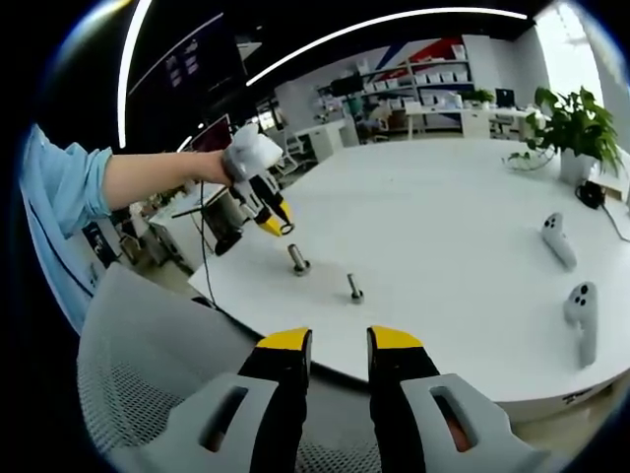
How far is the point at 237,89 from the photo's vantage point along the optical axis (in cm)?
406.1

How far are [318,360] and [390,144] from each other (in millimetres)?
1155

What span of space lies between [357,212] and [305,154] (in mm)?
3677

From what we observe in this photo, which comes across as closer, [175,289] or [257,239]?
[257,239]

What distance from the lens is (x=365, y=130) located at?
4.083 meters

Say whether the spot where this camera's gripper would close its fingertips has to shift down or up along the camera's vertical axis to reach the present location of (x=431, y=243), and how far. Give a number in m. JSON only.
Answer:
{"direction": "up", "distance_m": 0.041}

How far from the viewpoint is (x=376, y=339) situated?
9.4 cm

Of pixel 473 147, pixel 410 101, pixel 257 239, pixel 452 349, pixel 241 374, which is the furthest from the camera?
pixel 410 101

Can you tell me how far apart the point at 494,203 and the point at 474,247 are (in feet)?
0.620

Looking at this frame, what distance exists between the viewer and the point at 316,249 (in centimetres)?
48.1

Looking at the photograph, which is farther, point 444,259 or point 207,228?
point 207,228

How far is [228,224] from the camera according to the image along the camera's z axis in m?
2.453

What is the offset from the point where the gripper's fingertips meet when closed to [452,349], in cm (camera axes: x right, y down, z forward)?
(14.6, 9.0, 7.9)

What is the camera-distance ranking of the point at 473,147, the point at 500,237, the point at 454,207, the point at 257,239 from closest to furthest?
the point at 500,237, the point at 454,207, the point at 257,239, the point at 473,147

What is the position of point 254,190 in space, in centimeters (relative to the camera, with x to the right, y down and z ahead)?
(-14.1, -8.6, 36.5)

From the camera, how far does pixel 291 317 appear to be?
13.37 inches

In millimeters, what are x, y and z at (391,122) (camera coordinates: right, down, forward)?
(1432, -2683, 4246)

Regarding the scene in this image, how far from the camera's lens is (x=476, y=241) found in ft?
1.095

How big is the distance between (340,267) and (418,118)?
5.121m

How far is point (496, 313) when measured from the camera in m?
0.214

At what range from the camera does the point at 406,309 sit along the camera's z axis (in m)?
0.284

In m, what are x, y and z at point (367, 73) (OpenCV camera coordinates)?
(0.941, -4.128, 4.029)

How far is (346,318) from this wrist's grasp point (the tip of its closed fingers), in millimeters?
194

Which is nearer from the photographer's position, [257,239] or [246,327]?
[246,327]

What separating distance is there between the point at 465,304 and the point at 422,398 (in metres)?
0.268

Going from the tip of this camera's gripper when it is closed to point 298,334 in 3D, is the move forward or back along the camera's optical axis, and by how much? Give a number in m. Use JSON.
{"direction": "back", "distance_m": 0.027}

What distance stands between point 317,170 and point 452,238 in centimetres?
80.7
